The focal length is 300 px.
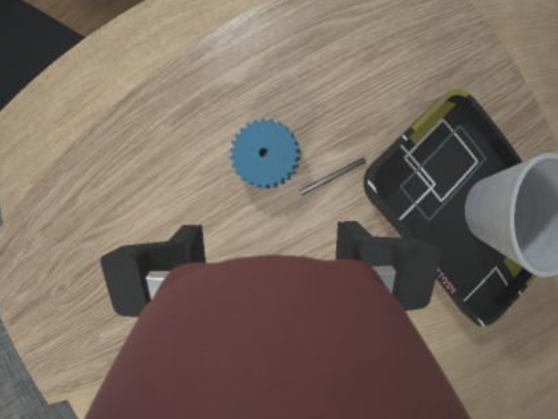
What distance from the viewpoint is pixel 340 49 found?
0.216m

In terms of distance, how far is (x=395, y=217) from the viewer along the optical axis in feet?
0.643

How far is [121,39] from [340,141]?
0.237 m

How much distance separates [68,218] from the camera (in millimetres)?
257

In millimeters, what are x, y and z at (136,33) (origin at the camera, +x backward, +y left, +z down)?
(-241, 139, -173)

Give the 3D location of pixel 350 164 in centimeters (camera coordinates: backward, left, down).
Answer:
(-21.8, -5.2, -3.3)

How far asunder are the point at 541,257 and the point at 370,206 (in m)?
0.131

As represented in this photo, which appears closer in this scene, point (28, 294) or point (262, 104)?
point (262, 104)

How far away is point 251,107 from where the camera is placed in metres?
0.228

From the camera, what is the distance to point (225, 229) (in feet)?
0.769

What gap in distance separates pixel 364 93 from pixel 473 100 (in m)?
0.085

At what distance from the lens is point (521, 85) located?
0.195 m

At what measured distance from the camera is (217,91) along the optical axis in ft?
0.758

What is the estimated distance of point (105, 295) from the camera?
0.834 feet

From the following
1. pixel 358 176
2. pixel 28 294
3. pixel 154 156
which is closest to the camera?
pixel 358 176

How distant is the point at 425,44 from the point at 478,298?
213 millimetres

